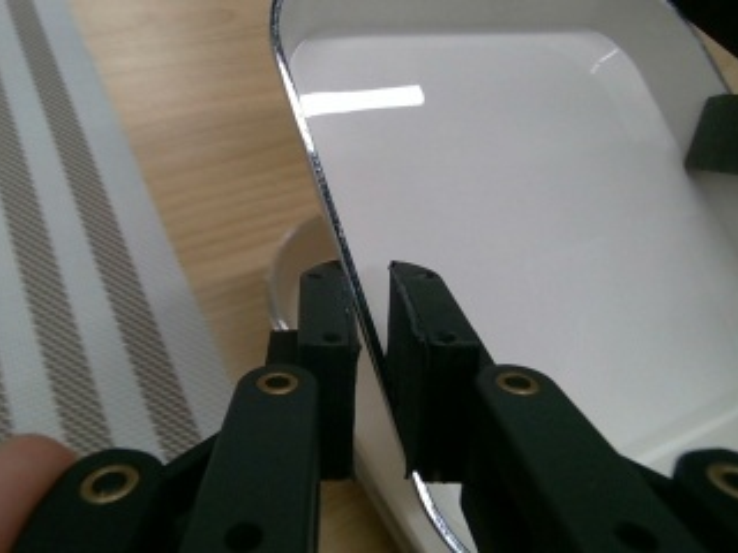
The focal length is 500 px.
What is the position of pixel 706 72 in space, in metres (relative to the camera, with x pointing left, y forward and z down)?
(-0.112, 0.177, -0.068)

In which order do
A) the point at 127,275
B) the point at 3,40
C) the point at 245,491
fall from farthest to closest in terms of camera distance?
the point at 3,40, the point at 127,275, the point at 245,491

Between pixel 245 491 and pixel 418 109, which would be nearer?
pixel 245 491

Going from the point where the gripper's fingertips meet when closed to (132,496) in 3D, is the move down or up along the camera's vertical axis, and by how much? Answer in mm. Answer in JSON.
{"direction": "down", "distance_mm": 17}

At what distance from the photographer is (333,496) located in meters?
0.15

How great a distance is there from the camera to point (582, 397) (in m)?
0.13

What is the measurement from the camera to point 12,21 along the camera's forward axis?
0.21m

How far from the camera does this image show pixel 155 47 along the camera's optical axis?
23.0cm

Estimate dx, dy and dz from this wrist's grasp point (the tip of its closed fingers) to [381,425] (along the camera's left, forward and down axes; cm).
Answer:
(-0.5, 3.6, 3.7)

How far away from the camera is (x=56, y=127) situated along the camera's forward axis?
187 mm

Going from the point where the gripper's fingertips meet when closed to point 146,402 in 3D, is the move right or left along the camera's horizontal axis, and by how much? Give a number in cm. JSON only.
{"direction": "left", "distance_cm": 6.5}

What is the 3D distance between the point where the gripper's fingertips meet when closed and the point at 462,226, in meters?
0.04

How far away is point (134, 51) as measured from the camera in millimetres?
224

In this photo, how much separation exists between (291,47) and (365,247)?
66mm

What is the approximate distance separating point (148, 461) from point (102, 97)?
0.20 metres

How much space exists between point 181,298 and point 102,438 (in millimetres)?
50

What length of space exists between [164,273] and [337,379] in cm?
11.4

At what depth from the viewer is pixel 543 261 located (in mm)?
146

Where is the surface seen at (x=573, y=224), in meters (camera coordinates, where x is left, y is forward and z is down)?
(-0.061, 0.157, -0.016)

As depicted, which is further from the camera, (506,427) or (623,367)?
(623,367)

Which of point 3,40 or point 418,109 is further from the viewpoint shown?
point 3,40

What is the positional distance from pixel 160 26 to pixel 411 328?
0.23 metres

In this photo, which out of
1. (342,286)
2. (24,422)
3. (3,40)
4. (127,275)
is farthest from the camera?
(3,40)

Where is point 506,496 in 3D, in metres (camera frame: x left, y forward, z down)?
(-0.018, 0.067, 0.029)

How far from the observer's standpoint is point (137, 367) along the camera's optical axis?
0.15m

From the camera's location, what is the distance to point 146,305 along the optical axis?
0.524ft

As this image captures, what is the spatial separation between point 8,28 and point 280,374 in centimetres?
23.7
